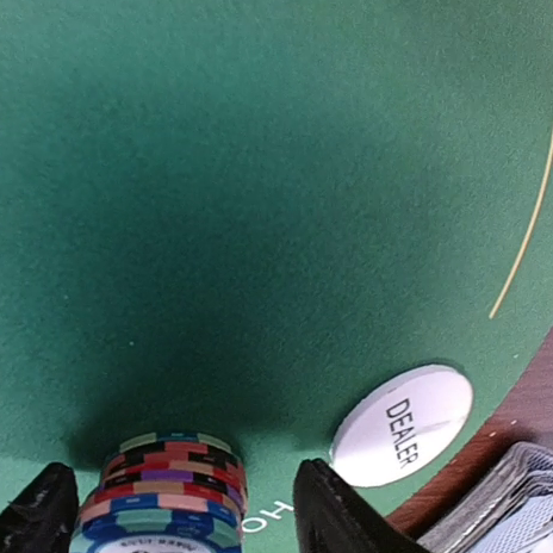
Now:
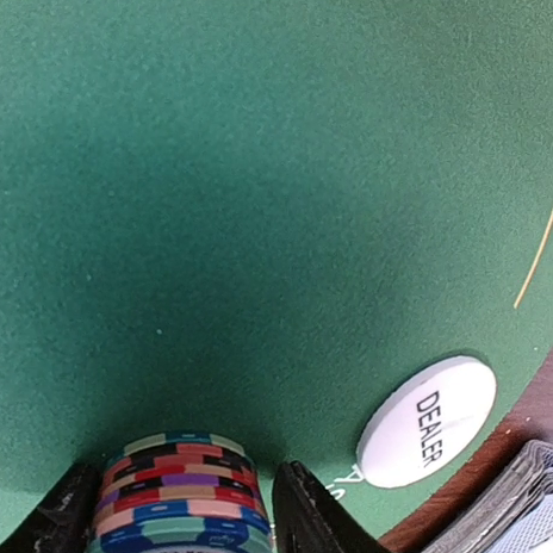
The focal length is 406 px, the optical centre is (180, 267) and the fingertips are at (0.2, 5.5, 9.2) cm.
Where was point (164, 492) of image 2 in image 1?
[138, 486]
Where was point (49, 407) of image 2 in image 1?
[39, 406]
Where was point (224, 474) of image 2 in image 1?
[202, 470]
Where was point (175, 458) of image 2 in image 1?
[163, 455]
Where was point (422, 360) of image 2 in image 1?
[391, 369]
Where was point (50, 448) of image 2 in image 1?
[41, 444]
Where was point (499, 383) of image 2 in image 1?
[476, 390]
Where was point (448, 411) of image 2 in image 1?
[421, 417]
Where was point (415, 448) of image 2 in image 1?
[389, 451]
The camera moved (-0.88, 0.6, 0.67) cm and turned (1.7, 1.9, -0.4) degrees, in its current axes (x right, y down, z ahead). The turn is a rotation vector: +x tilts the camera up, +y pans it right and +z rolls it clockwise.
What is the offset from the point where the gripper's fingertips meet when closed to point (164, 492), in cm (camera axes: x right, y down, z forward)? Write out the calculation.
Same point in image 1: (138, 486)
Lens distortion: noticeable, but triangulation still works here
With the camera's turn undone = (138, 486) rotated by (-1.7, -1.9, 0.4) degrees = (122, 502)
Shift in x = 122 - 164 = -42 px
Pixels from centre = 122 - 180 = -58 px
Depth = (focal length * move right - pixels from centre * move ahead) / shift = (406 * (-0.88) - (-58) * 0.67) / (-42) = (-357.28 - (-38.86)) / (-42) = -318.42 / (-42) = 7.6 cm
Right of the camera ≈ -0.3 cm
Down from the camera ≈ 4.7 cm
From the fingertips = (right, down, depth) - fingertips = (-0.3, 4.7, 7.6) - (0.2, 5.5, 9.2) = (-0.5, -0.8, -1.6) cm
Between the fingers? maybe
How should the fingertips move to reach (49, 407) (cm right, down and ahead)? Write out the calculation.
Same point in image 1: (39, 406)
Lens distortion: too large to triangulate
Depth by eye ≈ 8.1 cm
Right of the camera ≈ -2.8 cm
Down from the camera ≈ 3.0 cm
From the fingertips = (right, down, depth) - fingertips = (-2.8, 3.0, 8.1) - (0.2, 5.5, 9.2) = (-3.0, -2.5, -1.1) cm
Between the fingers? no
